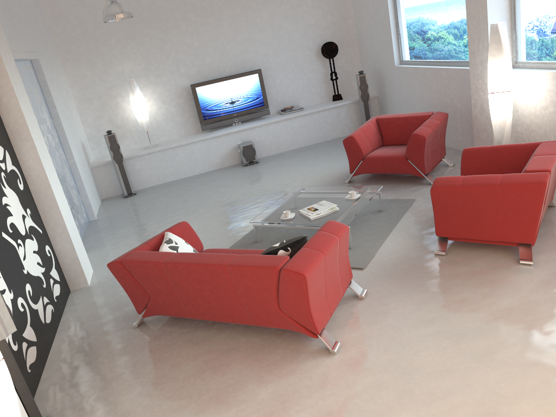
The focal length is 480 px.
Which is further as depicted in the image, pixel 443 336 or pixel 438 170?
pixel 438 170

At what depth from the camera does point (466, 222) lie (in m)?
4.22

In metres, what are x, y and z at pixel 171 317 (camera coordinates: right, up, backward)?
(-0.95, -0.98, -4.30)

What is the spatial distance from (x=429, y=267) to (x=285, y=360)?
1604mm

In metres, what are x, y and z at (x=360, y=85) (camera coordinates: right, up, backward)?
(1.53, 2.27, -8.90)

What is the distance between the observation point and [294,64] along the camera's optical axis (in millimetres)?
9418

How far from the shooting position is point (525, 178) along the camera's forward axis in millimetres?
3813

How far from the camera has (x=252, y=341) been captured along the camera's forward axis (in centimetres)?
372

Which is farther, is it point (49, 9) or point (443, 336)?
point (49, 9)

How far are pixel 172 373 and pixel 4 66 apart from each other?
3.23 meters

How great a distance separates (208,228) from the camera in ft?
20.4

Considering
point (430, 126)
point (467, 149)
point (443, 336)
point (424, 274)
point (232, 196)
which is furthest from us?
point (232, 196)

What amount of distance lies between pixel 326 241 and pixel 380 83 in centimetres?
635

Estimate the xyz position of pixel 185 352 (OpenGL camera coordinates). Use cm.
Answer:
(-72, -113, -376)

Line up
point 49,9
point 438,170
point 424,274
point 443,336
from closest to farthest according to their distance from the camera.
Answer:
point 443,336 < point 424,274 < point 438,170 < point 49,9

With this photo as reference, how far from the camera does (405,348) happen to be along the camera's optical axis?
329cm

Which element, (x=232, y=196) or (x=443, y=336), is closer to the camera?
(x=443, y=336)

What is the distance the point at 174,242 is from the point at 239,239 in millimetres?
1617

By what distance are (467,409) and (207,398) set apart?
1627mm

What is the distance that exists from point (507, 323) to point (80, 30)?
8092 millimetres

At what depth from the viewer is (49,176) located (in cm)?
494

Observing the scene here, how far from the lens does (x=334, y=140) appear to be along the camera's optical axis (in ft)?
30.4

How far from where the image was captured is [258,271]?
3253 mm
